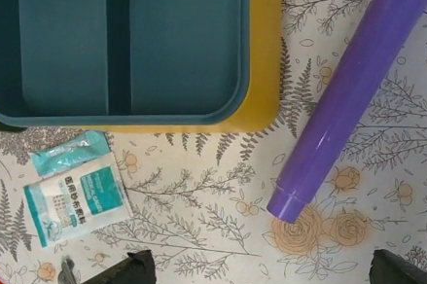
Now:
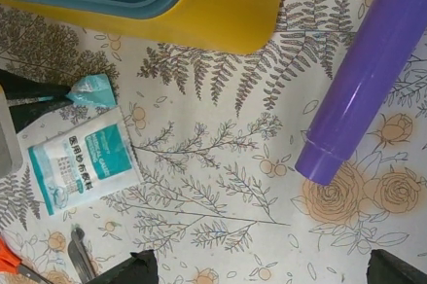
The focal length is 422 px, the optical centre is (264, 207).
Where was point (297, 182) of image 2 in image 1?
[267, 220]
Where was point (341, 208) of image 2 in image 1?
[303, 242]
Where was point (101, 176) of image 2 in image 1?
[94, 212]
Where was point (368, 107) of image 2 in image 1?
[325, 162]
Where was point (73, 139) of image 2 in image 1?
[68, 179]
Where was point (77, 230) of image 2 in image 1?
[67, 260]
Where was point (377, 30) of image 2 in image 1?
[332, 105]
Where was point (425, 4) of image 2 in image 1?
[367, 88]
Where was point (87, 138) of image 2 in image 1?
[82, 178]
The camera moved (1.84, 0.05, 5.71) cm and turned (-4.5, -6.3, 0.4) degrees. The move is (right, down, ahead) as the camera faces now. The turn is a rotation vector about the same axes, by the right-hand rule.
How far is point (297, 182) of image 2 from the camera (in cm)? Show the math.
Match in image 1: (267, 220)
Lens distortion: small
Corrected for the turn = (267, 220) rotated by (4.5, 6.3, -0.4) degrees = (314, 187)
Parallax in x = 314 - 297 = 17 px
Pixels from centre = 314 - 264 = 50 px
Depth = (focal length * move right - pixels from centre * move ahead) / parallax = (422 * 1.84 - 50 * 5.71) / 17 = (776.48 - 285.5) / 17 = 490.98 / 17 = 28.9 cm
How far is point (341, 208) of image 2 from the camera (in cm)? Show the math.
Match in image 1: (303, 242)
Lens distortion: small
Corrected for the turn = (303, 242) rotated by (4.5, 6.3, -0.4) degrees = (350, 209)
Parallax in x = 350 - 341 = 9 px, too small to triangulate
Depth: about 27.9 cm
